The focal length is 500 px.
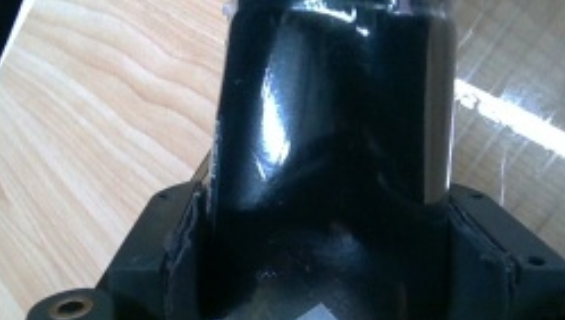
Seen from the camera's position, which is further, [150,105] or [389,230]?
[150,105]

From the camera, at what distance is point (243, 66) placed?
0.09m

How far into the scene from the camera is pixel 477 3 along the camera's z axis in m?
0.19

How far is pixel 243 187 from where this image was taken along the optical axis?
8.4cm

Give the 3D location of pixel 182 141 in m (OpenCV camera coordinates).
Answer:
(-0.050, -0.009, 0.248)

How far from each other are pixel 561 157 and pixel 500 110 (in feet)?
0.09

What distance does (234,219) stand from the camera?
0.08 meters

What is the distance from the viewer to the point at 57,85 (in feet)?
0.97

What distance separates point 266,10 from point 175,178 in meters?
0.17

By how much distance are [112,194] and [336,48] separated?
209 mm

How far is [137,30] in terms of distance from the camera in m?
0.27

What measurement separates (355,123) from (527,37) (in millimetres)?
135

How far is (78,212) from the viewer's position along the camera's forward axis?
0.27 metres

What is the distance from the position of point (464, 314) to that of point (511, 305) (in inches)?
0.49

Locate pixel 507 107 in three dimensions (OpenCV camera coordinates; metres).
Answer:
(0.082, -0.019, 0.184)

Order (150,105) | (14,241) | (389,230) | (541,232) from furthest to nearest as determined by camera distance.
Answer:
(14,241)
(150,105)
(541,232)
(389,230)

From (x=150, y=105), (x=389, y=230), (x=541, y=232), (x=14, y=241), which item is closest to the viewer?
(x=389, y=230)

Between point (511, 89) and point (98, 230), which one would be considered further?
point (98, 230)

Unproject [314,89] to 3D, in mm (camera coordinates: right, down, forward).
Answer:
(5, -11, 82)

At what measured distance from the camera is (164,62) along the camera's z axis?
0.856ft

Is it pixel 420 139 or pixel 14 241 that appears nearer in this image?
pixel 420 139

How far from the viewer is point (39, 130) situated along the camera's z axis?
0.30 meters

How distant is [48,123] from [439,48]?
0.877ft
